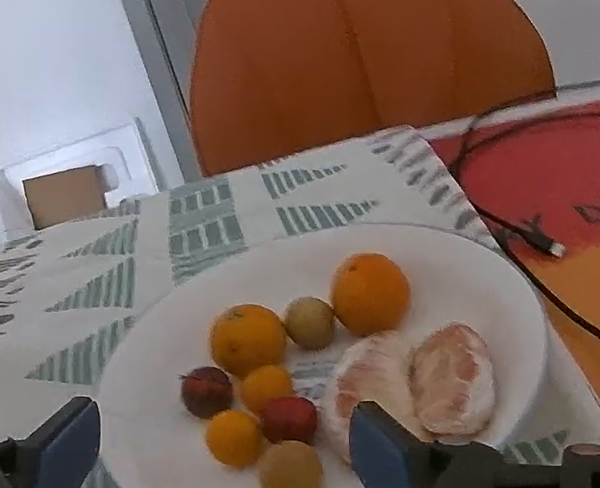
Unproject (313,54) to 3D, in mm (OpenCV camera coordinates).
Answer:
(21, -248, 786)

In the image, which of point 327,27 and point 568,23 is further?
point 568,23

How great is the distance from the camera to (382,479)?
10.4cm

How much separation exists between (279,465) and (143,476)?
0.06 metres

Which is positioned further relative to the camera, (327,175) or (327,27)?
(327,27)

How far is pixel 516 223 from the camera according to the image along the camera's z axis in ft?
1.29

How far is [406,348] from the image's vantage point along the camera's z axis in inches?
11.26

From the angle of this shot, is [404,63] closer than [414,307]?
No

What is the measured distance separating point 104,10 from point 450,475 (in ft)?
5.70

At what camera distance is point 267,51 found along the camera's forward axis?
30.13 inches

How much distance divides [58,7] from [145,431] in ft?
5.29

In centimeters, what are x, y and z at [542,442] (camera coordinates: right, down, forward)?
(10.1, 7.9, 22.8)

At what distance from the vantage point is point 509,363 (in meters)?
0.24

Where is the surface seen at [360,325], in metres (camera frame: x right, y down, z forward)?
(0.031, 0.040, 0.307)

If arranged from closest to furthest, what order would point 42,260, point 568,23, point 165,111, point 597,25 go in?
point 42,260 → point 597,25 → point 568,23 → point 165,111

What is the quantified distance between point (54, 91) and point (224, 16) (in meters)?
1.09

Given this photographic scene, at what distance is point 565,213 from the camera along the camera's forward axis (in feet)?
1.28

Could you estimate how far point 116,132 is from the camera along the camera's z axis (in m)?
1.71

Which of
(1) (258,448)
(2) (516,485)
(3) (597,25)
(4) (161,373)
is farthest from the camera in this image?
(3) (597,25)

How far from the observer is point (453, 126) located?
567 millimetres

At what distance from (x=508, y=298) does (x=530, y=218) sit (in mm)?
148

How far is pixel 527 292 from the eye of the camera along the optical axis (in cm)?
26.0

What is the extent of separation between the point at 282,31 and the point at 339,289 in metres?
0.55
